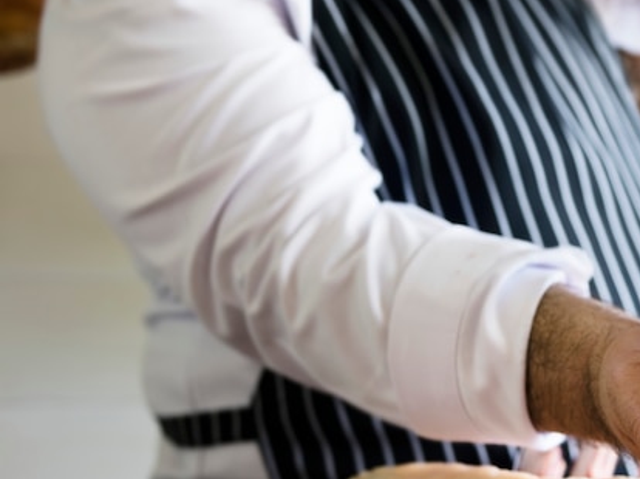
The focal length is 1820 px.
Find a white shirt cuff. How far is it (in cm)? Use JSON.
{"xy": [473, 336], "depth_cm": 99.1}
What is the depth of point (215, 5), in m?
1.149
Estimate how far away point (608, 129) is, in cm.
127.8
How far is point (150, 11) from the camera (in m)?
1.147
